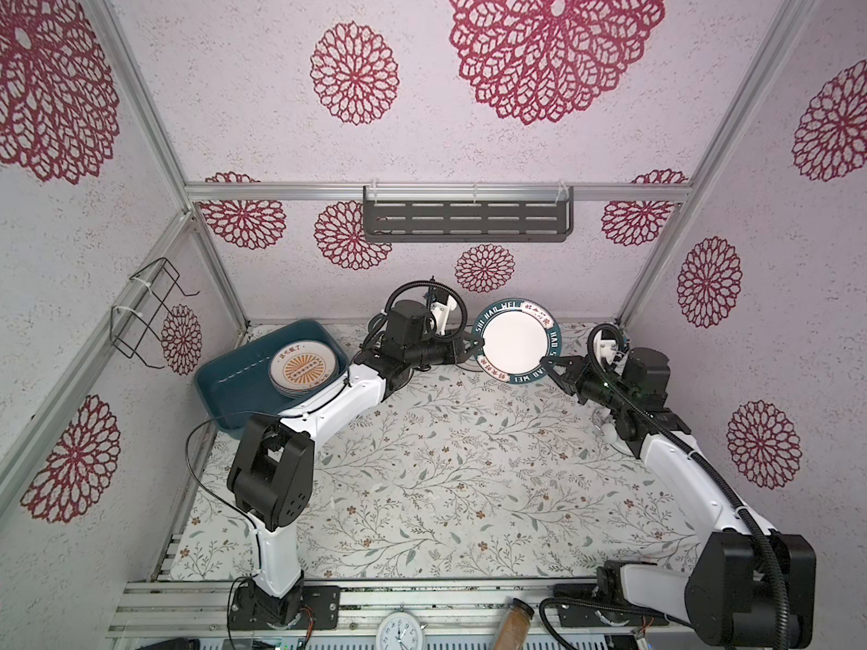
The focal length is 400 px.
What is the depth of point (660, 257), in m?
1.085
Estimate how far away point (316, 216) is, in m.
1.023
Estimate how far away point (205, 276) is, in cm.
110.3
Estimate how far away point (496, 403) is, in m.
1.056
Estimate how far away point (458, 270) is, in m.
1.162
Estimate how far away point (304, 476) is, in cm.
50.2
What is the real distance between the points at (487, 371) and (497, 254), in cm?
45.6
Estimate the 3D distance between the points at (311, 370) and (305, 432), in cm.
59.6
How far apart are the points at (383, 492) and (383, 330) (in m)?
0.408
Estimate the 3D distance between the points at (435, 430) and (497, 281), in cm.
49.2
